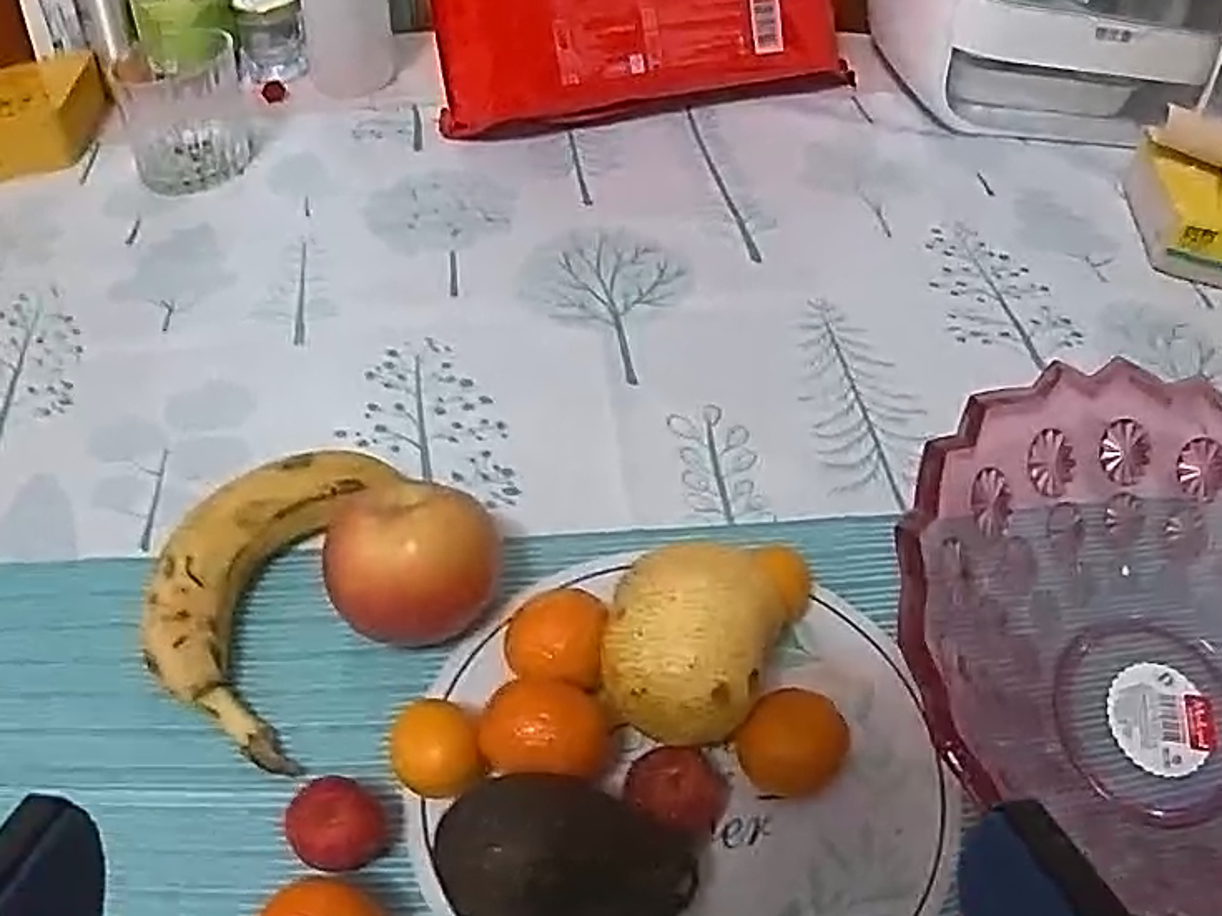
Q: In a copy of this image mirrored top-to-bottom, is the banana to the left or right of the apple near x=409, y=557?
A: Left.
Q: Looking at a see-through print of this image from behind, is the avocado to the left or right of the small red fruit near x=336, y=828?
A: Left.
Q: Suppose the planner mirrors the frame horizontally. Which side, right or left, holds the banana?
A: Right.
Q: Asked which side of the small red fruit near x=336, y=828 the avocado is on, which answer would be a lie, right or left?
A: Left.
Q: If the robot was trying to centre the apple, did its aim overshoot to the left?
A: No.
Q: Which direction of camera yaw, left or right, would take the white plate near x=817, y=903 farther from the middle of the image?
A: Left.
